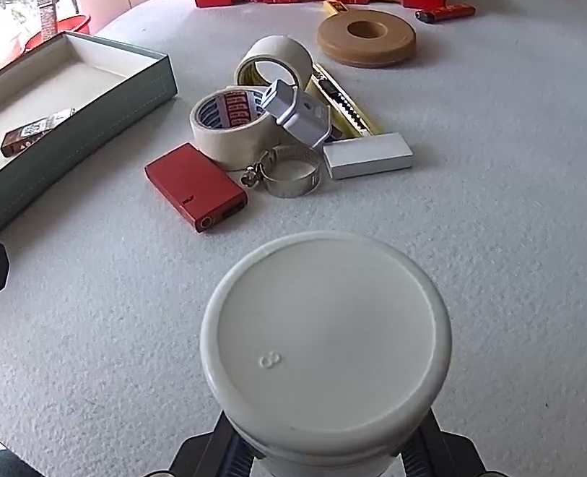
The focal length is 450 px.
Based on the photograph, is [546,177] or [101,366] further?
[546,177]

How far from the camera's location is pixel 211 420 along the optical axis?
0.556ft

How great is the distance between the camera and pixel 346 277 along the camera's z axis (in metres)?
0.070

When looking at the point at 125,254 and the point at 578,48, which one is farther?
the point at 578,48

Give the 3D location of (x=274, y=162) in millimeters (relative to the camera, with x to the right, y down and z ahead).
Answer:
(-11, -44, 260)

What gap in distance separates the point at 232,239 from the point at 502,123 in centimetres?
20.4

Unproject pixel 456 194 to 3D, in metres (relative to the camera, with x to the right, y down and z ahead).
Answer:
(0.092, -0.026, 0.240)

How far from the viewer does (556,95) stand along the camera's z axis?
310 mm

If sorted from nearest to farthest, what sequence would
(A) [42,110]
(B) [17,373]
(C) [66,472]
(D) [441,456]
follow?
(D) [441,456] < (C) [66,472] < (B) [17,373] < (A) [42,110]

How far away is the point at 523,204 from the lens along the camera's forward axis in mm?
232

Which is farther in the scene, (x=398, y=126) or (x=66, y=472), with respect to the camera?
(x=398, y=126)

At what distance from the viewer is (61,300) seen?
21.7 cm

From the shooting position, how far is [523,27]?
40.2 cm

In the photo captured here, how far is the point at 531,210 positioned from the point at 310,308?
8.32 inches

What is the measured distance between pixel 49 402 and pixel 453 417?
0.596 ft

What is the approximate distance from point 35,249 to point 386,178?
0.218 meters

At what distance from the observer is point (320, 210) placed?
240 mm

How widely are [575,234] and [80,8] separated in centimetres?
198.7

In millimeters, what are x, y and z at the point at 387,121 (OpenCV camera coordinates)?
(62, -80, 291)

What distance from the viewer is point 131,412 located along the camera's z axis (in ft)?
0.569

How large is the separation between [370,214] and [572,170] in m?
0.146

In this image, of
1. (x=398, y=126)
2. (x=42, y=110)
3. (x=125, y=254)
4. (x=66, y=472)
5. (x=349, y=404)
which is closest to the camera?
(x=349, y=404)

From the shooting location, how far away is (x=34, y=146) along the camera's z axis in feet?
0.840
